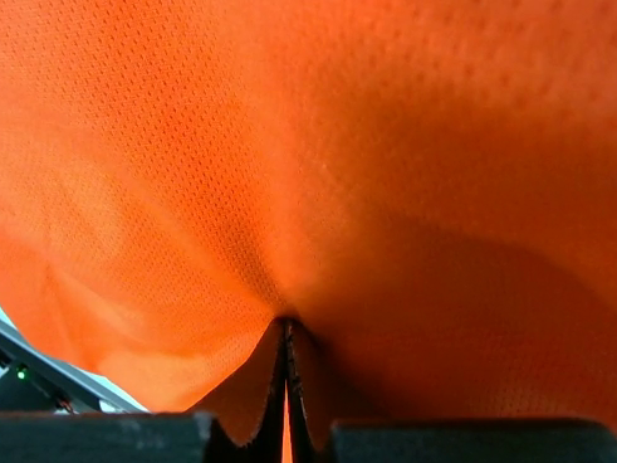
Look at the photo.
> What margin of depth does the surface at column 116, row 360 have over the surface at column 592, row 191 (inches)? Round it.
6
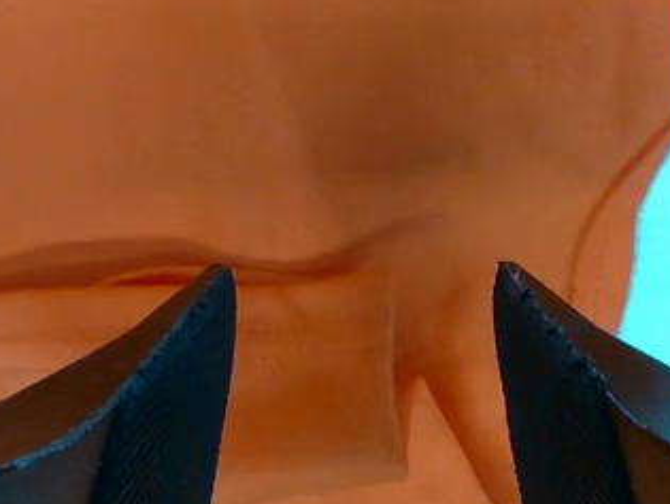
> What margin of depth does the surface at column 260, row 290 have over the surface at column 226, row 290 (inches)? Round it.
2
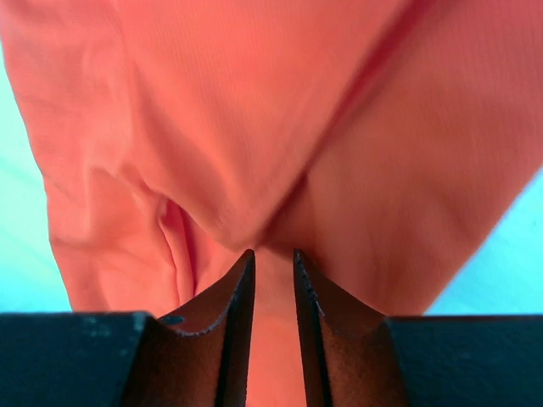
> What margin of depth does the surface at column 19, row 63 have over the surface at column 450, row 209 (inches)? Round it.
2
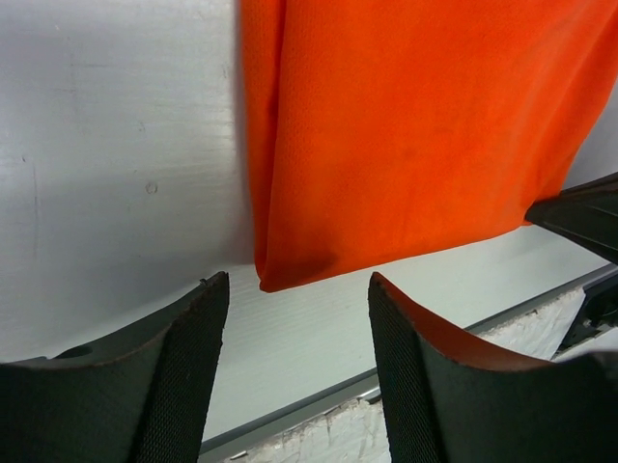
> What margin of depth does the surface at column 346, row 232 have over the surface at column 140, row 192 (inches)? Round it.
2
